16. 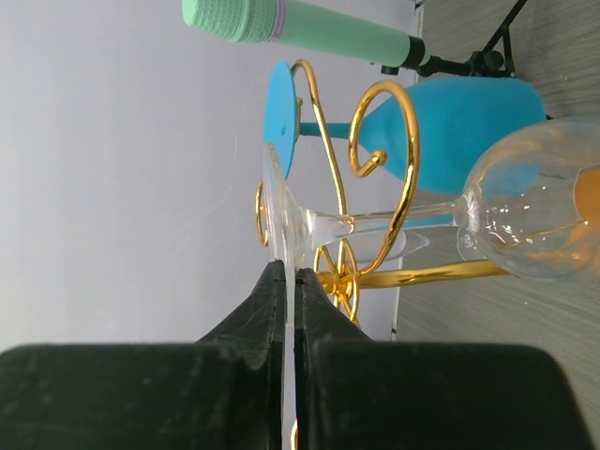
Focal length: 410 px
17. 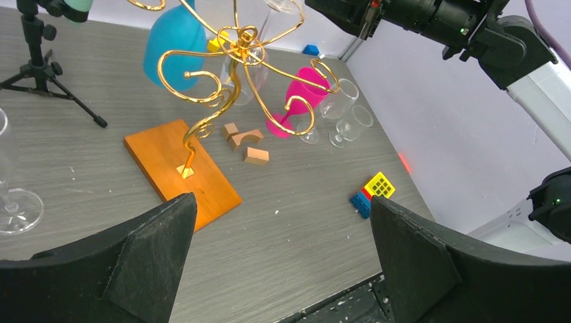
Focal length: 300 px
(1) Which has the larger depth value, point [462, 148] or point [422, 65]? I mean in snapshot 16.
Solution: Point [422, 65]
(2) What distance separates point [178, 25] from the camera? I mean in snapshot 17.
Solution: Roughly 0.373m
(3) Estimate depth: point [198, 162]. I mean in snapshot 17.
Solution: Roughly 0.574m
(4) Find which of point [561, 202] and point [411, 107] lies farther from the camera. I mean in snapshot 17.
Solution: Point [411, 107]
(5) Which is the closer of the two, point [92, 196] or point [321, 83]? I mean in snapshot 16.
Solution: Point [92, 196]
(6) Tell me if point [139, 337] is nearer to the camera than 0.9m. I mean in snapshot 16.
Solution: Yes
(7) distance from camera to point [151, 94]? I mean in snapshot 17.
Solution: Roughly 0.627m
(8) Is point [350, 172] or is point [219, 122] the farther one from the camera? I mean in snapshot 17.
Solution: Point [350, 172]
